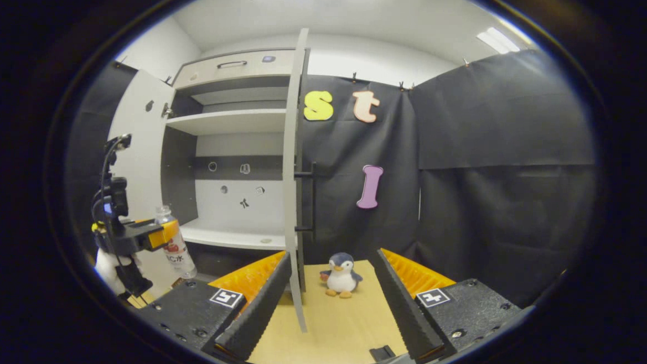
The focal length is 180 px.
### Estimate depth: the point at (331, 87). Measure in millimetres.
1066 mm.

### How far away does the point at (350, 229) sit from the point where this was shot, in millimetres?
1073 mm.

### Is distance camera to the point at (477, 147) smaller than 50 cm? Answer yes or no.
No.

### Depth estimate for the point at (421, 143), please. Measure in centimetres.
108 cm.

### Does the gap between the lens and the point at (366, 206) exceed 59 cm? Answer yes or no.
Yes.

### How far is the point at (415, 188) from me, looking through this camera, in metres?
1.11 m.

